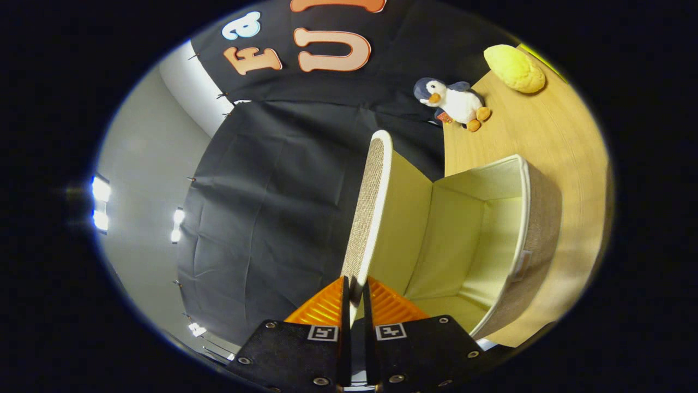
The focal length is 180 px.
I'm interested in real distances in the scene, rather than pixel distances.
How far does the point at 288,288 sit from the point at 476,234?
0.846 metres

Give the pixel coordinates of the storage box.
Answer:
(536,218)

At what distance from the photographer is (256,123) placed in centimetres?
92.1

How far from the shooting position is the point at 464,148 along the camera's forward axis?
1.527ft

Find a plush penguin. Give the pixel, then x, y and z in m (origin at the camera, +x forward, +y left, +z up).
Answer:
(455, 102), at (0.359, -0.276, 0.318)

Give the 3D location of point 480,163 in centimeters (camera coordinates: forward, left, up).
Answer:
(39.1, -34.5, 12.6)

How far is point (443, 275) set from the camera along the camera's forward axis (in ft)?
0.920

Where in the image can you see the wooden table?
[567, 142]

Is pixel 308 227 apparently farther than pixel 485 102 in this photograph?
Yes

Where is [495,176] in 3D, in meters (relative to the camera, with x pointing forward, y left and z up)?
(0.190, -0.197, 0.043)

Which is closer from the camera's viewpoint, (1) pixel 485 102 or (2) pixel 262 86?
(1) pixel 485 102

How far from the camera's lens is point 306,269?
0.786 metres

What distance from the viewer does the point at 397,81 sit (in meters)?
0.605

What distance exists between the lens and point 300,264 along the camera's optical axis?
2.593 ft

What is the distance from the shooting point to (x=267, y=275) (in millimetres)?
766

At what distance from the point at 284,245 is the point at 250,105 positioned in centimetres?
111.2

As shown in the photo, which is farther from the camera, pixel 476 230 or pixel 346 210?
pixel 346 210

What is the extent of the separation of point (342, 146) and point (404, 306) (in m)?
0.923

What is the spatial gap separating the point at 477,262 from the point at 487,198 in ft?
0.507

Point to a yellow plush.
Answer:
(515, 68)

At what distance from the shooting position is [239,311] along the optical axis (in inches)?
27.60
